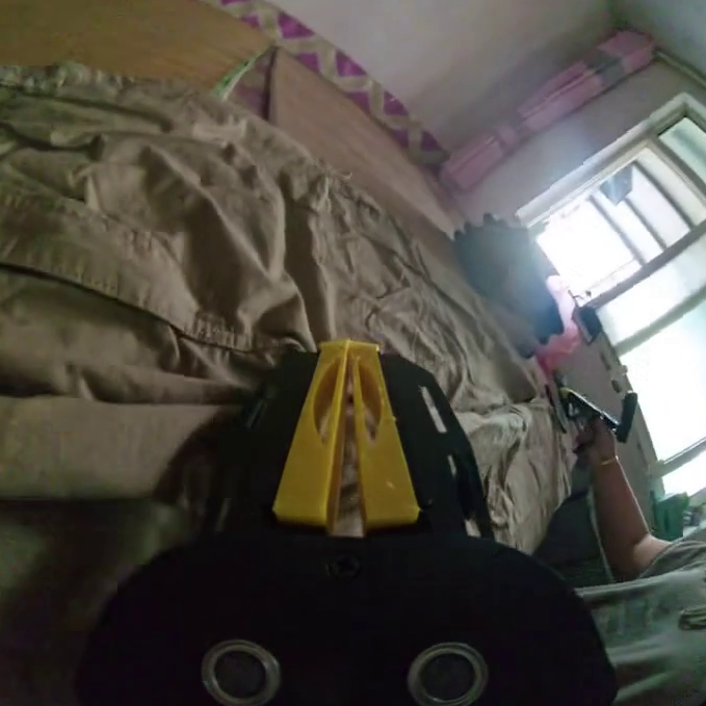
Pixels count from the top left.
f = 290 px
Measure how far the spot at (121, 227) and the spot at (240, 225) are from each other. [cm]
8.8 cm

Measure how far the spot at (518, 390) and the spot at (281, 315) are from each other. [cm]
54.2 cm

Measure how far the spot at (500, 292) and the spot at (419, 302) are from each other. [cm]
43.3 cm

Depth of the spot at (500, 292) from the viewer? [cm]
70.0 cm

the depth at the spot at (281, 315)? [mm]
182 mm

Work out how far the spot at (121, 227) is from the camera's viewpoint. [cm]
12.0 cm

